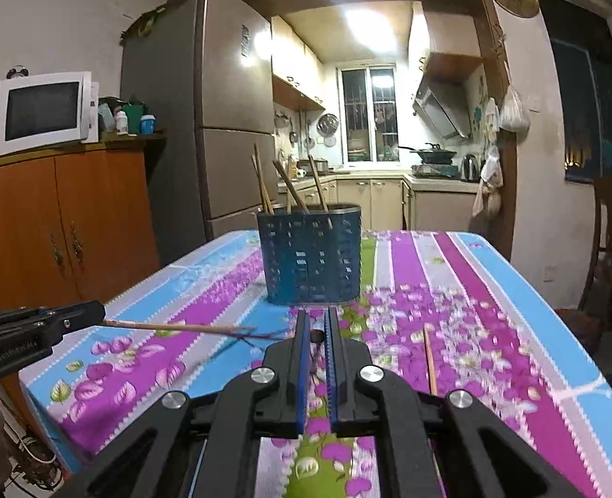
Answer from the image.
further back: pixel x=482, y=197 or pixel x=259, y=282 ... pixel x=482, y=197
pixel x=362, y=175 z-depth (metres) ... 3.18
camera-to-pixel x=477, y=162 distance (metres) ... 1.75
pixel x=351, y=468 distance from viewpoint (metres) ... 0.17
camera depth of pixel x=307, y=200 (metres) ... 2.19
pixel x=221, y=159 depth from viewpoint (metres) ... 1.06
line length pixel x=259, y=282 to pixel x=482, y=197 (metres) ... 1.47
